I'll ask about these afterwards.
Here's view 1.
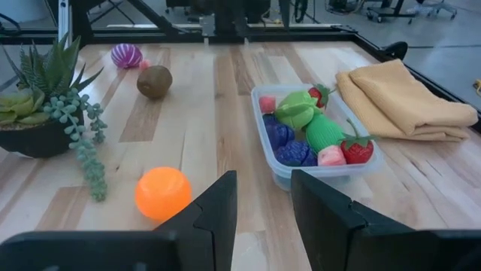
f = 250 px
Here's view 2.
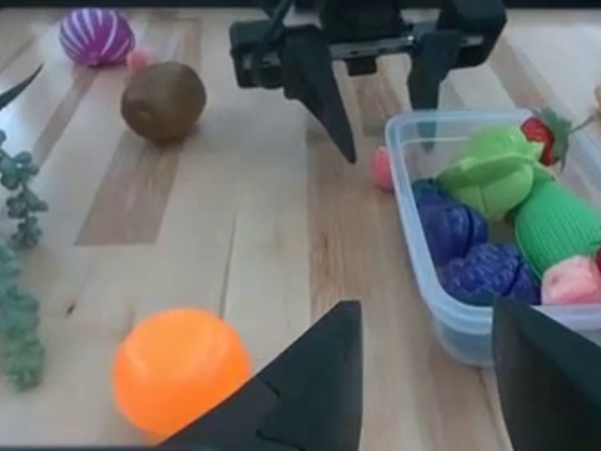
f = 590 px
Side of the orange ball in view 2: left.
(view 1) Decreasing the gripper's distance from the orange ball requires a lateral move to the left.
